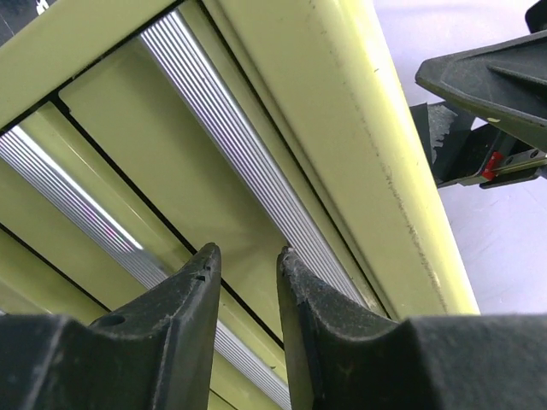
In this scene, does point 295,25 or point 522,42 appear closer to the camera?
point 295,25

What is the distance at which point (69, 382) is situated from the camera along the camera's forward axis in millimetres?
35

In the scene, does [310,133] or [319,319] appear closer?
[319,319]

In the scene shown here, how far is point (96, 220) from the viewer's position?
5.05 inches

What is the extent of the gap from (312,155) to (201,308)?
5.6 centimetres

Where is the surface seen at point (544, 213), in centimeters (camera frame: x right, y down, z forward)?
(35.1, 1.1, 49.4)

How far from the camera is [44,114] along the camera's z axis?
0.113 metres

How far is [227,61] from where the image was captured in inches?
4.06

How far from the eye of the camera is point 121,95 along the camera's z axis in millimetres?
112

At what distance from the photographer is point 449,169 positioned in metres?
0.291

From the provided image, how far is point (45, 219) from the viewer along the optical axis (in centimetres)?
13.4

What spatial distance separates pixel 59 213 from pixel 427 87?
18.3 centimetres

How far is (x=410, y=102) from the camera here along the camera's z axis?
0.445m

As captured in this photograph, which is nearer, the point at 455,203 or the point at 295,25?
the point at 295,25

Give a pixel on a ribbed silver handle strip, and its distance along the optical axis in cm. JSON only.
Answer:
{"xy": [238, 144], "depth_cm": 11.6}

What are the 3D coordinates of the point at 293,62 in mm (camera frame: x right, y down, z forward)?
(5, -38, 98)

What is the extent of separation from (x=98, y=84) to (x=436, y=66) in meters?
0.164

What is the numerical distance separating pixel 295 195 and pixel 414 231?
0.044 metres
